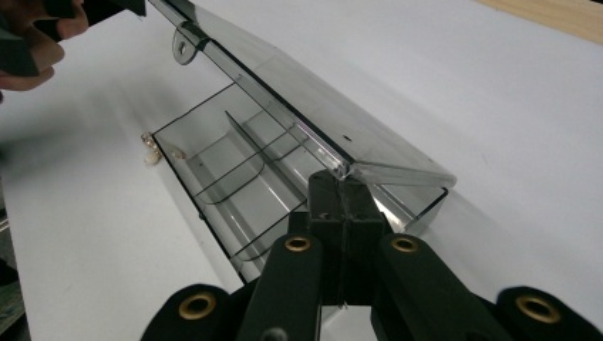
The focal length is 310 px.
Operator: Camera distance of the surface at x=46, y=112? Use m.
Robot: Approx. 0.36 meters.
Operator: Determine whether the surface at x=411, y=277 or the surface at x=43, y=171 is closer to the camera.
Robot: The surface at x=411, y=277.
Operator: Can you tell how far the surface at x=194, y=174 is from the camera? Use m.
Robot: Approx. 0.27 meters.
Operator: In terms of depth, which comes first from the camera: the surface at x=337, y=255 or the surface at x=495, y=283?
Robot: The surface at x=337, y=255.
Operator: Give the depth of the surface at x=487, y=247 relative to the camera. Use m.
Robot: Approx. 0.20 meters.
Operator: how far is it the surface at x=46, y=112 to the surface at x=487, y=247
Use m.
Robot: Approx. 0.47 meters.
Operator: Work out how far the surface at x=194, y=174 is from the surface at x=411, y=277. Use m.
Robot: Approx. 0.24 meters.
